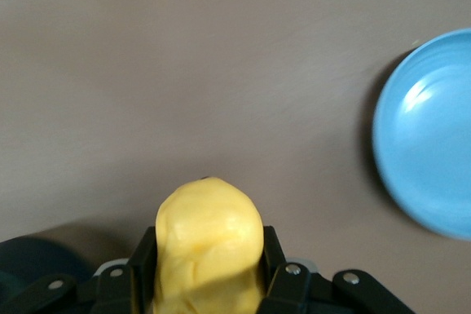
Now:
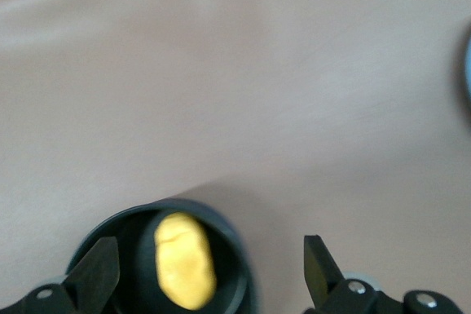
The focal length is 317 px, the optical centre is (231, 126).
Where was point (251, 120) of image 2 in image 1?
[120, 158]
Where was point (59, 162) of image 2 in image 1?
out of view
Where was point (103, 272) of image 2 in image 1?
on the gripper
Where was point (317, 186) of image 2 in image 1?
hidden
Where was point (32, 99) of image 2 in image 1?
out of view
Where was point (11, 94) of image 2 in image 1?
out of view
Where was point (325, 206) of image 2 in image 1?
hidden
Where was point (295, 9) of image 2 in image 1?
[183, 32]
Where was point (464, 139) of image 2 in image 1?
[355, 199]
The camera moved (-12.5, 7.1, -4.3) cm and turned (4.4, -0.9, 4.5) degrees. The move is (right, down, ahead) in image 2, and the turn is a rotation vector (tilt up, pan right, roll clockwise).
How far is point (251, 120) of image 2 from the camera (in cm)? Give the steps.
Same point in image 1: (120, 158)
Lens distortion: small
Corrected for the turn = (120, 158) rotated by (-4.4, 0.9, -4.5) degrees = (128, 191)
Shift in x = 128 - 251 = -123 px
Pixels from centre = 128 - 231 = -103 px
Depth = (focal length × move right - pixels from centre × move ahead) / shift = (317 × (-12.5) - (-103) × (-4.3)) / (-123) = (-3962.5 - 442.9) / (-123) = -4405.4 / (-123) = 35.8 cm
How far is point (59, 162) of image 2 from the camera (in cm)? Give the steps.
Same point in image 1: out of view, so can't triangulate
Depth ≈ 35.8 cm
